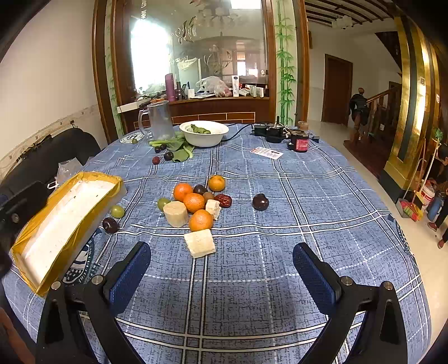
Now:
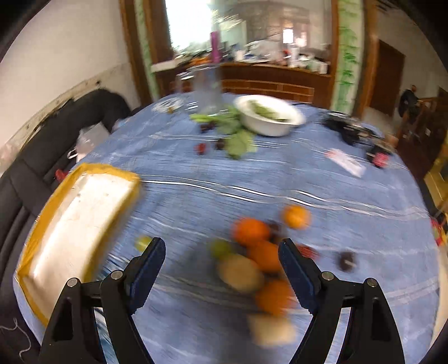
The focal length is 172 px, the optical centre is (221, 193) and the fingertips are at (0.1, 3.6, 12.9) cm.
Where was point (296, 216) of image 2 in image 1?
[215, 180]
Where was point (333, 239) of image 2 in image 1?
[247, 193]
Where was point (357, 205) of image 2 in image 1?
[271, 173]
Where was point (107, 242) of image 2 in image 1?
[94, 221]
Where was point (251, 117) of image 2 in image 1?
[189, 134]
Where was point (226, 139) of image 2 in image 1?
[174, 152]
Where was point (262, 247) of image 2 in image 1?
[190, 196]
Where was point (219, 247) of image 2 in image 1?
[163, 202]
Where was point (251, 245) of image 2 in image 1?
[183, 198]
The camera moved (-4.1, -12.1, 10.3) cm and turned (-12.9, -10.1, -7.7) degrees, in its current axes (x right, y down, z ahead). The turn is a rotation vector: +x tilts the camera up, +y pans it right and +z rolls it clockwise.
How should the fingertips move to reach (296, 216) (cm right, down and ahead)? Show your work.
In image 1: (215, 180)
Lens distortion: small
Without the rotation = (215, 180) rotated by (12.9, 10.1, 7.7) degrees = (251, 141)
Disparity in y = 141 - 216 = -75 px
Pixels from centre = 141 - 193 = -52 px
Depth = (focal length * move down - pixels from centre * move ahead) / disparity = (172 * (-12.1) - (-52) * 10.3) / (-75) = (-2081.2 - (-535.6)) / (-75) = -1545.6 / (-75) = 20.6 cm
Right of the camera: about 9.7 cm
Down from the camera: about 3.0 cm
Offset = (right, down, depth) - fingertips = (9.7, 3.0, 20.6) - (0.1, 3.6, 12.9) = (9.6, -0.6, 7.7) cm
Would closing now pinch that exact spot? no
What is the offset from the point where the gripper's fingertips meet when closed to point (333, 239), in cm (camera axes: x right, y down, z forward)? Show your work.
In image 1: (247, 193)
Lens distortion: too large to triangulate
Depth: about 19.2 cm
Right of the camera: about 15.2 cm
Down from the camera: about 6.3 cm
Offset = (right, down, depth) - fingertips = (15.2, 6.3, 19.2) - (0.1, 3.6, 12.9) = (15.1, 2.7, 6.3) cm
Would closing now pinch that exact spot? no
